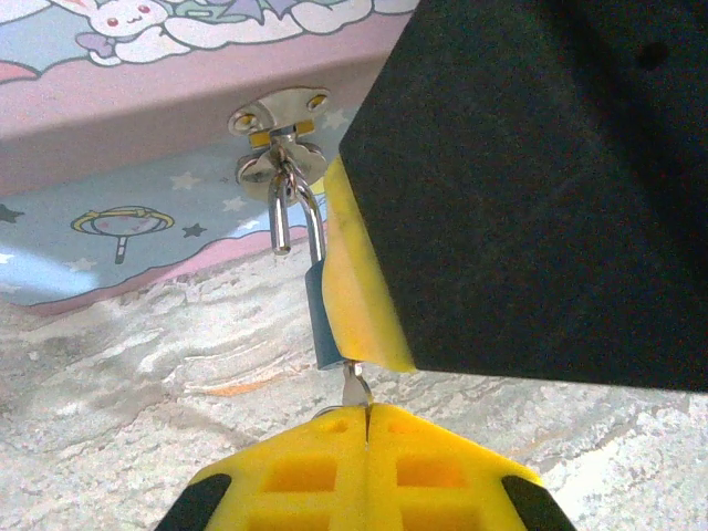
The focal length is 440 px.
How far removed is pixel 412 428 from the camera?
7.8cm

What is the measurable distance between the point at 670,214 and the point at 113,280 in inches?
5.28

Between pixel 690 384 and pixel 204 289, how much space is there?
130 mm

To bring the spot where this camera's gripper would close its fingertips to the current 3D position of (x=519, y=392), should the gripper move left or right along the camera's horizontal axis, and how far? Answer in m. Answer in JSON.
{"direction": "right", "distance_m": 0.050}

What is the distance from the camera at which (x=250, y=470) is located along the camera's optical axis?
2.55 inches

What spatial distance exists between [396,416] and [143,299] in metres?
0.09

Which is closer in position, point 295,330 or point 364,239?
point 364,239

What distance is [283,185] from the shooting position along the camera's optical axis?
0.337 ft

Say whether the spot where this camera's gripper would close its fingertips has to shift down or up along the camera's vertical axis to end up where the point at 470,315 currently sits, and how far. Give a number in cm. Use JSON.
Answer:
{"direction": "up", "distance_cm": 2.9}

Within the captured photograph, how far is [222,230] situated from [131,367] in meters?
0.05

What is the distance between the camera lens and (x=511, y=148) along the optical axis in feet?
0.14

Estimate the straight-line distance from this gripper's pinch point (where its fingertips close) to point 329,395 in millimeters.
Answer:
40

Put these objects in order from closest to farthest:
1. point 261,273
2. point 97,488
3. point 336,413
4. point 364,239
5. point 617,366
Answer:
point 617,366 < point 364,239 < point 336,413 < point 97,488 < point 261,273

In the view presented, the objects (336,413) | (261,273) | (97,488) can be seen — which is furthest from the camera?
(261,273)

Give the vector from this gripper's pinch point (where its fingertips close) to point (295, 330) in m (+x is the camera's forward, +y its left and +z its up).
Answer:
(0.045, 0.021, 0.015)

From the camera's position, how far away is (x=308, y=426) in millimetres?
79

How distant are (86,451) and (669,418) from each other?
0.581ft

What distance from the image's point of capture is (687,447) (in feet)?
0.45

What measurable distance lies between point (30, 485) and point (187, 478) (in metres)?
0.04

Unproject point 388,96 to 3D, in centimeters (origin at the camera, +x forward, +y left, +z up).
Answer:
(5.7, -0.4, 2.2)

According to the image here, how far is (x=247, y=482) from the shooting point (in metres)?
0.06

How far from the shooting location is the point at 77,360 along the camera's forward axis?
12.6 centimetres

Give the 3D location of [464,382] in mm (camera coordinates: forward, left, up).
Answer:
(137, -33, -37)

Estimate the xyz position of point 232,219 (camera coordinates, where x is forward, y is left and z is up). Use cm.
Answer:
(12.1, 3.5, 1.3)

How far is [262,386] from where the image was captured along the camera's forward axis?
0.425 ft

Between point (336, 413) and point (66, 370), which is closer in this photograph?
point (336, 413)

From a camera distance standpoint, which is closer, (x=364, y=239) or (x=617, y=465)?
(x=364, y=239)
